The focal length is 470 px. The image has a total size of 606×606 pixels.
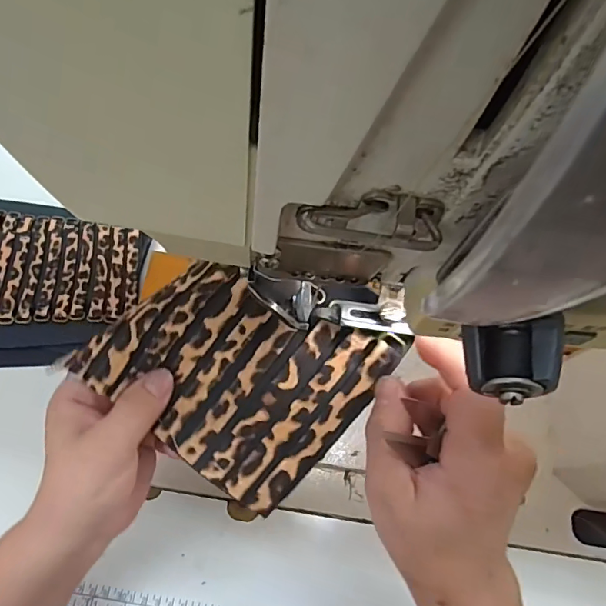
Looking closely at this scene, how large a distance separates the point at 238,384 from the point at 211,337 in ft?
0.10

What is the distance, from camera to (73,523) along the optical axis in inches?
8.36

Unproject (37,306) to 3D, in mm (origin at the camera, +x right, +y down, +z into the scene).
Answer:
(-255, 2, 428)

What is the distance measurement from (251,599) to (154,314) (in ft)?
0.78

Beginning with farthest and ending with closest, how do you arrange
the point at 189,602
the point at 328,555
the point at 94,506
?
1. the point at 328,555
2. the point at 189,602
3. the point at 94,506

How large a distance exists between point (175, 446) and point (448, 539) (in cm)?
13.7

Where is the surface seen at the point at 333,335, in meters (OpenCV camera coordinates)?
(0.014, 0.018, 0.255)

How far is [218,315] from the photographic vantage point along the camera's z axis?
0.830 feet

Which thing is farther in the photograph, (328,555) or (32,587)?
(328,555)

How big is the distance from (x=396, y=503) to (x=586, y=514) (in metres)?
0.29

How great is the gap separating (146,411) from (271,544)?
20.0cm

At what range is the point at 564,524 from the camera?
1.328 ft

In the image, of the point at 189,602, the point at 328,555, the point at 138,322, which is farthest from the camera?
the point at 328,555

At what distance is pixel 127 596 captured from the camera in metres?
0.32

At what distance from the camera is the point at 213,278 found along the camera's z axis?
263mm

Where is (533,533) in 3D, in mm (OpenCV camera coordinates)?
(188, 192, 400)

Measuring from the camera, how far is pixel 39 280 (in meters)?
0.45

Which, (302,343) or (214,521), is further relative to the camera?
(214,521)

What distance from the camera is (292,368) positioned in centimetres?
24.9

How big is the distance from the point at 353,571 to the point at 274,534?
0.221 feet

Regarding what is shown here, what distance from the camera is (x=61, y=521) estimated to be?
0.21 metres

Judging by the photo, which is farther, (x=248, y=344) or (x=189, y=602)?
(x=189, y=602)

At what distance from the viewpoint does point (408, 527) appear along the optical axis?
21.1cm
